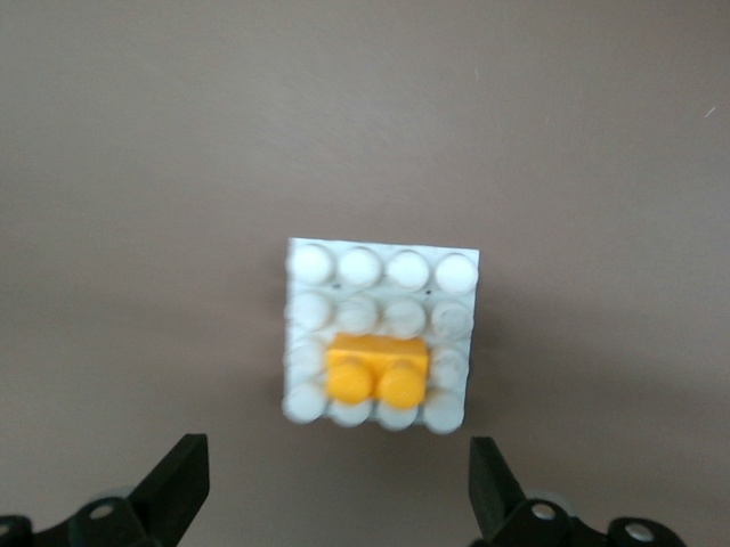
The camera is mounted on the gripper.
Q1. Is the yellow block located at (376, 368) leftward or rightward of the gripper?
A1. Right

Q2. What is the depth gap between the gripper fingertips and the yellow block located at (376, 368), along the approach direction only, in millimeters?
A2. 107 mm

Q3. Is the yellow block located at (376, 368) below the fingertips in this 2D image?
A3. No

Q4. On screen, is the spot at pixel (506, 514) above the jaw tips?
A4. No

